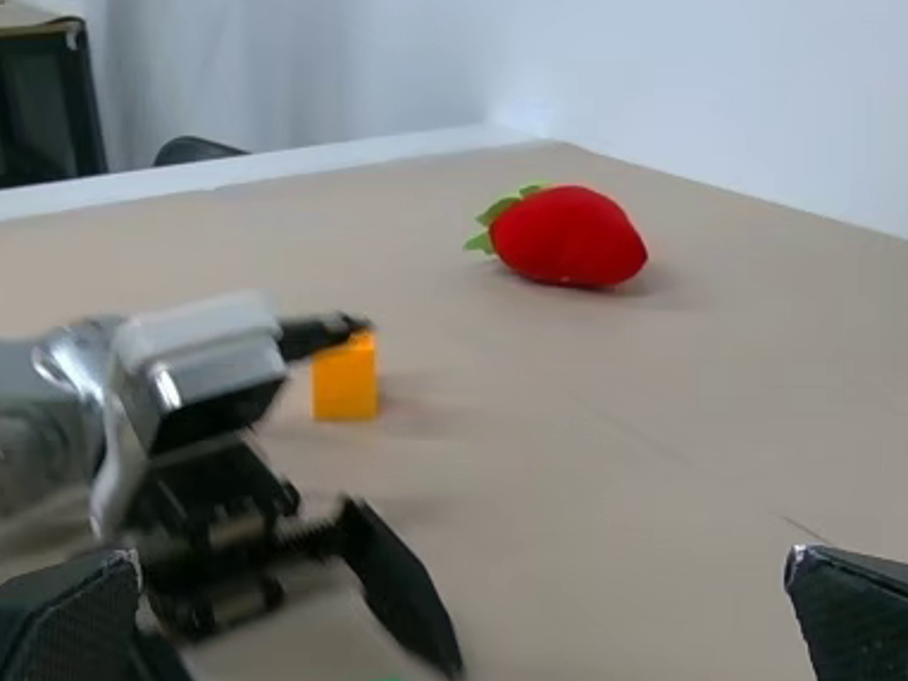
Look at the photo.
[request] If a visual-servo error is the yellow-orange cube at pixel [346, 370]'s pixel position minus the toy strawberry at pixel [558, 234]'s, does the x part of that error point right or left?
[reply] Left
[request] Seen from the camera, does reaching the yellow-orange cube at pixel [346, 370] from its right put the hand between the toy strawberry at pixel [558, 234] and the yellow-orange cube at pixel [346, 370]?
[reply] Yes
